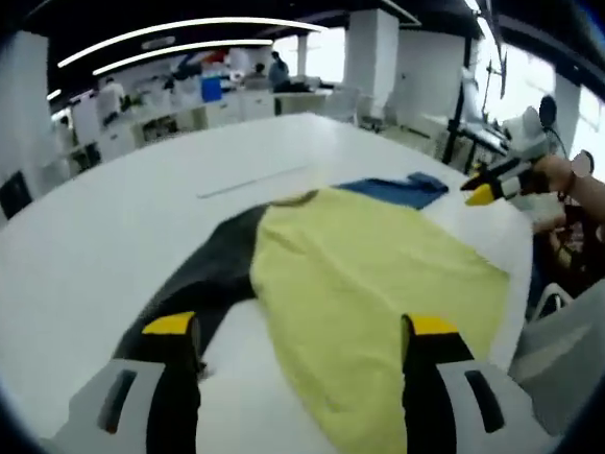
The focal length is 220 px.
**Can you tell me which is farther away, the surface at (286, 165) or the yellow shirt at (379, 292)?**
Out of the surface at (286, 165) and the yellow shirt at (379, 292), the one further from the camera is the surface at (286, 165).

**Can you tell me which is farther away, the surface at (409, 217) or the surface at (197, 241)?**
Out of the surface at (409, 217) and the surface at (197, 241), the one further from the camera is the surface at (409, 217).

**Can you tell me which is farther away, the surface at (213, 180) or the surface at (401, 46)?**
Out of the surface at (213, 180) and the surface at (401, 46), the one further from the camera is the surface at (401, 46).

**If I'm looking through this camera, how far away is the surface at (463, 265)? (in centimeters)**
From where the picture was taken, the surface at (463, 265) is about 28.6 centimeters away.

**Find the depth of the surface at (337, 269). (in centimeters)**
From the viewpoint of this photo, the surface at (337, 269) is 28.1 centimeters away.

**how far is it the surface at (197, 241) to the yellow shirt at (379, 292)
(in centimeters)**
The actual distance between the surface at (197, 241) and the yellow shirt at (379, 292) is close to 27.0 centimeters.

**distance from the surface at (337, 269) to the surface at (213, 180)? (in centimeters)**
Straight-line distance, the surface at (337, 269) to the surface at (213, 180): 35.5 centimeters.

